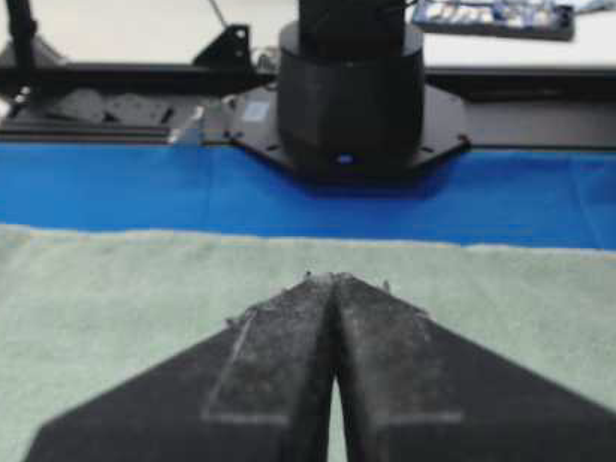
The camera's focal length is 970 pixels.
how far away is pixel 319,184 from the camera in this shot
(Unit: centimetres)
63.8 centimeters.
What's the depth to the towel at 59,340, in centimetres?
51.0 centimeters.
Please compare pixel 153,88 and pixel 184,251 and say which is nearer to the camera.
Pixel 184,251.
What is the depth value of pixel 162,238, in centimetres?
58.9 centimeters.
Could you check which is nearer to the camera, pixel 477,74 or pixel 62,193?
Pixel 62,193.
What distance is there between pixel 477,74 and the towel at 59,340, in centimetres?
40.6 centimeters.
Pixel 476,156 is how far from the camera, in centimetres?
67.6 centimeters.
